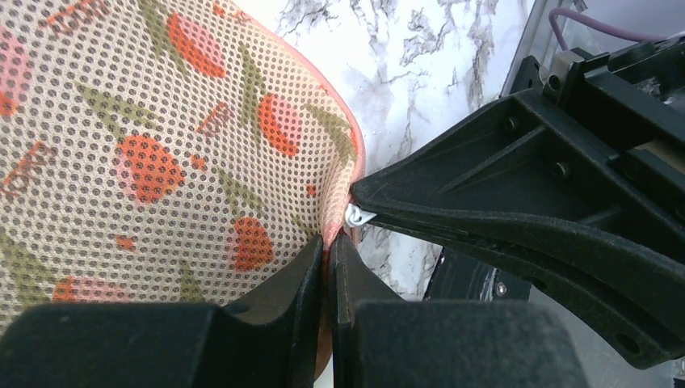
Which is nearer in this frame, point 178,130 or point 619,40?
point 178,130

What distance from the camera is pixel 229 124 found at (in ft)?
0.484

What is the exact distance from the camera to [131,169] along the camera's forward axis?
0.123 m

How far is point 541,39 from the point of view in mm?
455

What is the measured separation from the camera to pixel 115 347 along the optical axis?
0.031 meters

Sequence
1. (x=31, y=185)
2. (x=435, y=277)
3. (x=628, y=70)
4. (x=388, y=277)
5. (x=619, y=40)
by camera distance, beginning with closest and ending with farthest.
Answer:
1. (x=31, y=185)
2. (x=628, y=70)
3. (x=388, y=277)
4. (x=435, y=277)
5. (x=619, y=40)

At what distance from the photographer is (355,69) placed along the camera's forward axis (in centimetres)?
26.7

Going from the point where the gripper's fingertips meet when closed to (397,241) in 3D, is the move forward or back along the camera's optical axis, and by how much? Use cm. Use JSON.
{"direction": "forward", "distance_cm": 11.4}

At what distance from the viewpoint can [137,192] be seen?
0.124m

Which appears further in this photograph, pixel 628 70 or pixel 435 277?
pixel 435 277

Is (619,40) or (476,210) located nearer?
(476,210)

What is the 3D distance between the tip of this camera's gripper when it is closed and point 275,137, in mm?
54

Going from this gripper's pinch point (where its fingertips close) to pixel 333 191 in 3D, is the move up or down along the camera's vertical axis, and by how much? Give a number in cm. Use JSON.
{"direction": "up", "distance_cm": 2.2}

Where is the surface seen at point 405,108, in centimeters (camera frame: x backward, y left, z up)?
(-29.2, -5.0, 7.5)

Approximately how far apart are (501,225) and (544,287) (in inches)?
1.42

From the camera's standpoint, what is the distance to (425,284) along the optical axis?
27.2cm

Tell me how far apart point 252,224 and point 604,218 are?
12.5 centimetres

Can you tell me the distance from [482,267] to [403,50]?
0.204 metres

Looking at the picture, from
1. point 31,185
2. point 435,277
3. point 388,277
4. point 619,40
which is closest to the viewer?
point 31,185

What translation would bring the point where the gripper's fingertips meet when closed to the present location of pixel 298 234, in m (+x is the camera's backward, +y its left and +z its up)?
(-0.007, 0.014, 0.002)

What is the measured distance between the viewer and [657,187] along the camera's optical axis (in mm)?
102

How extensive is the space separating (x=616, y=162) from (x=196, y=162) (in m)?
0.146

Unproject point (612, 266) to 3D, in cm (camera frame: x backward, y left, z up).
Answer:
(-10.4, -8.0, -2.0)

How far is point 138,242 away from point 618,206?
0.163 m

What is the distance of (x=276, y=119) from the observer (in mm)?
162

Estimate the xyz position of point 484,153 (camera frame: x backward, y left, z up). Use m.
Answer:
(-0.148, -0.059, 0.019)

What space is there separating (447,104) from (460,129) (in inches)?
7.40
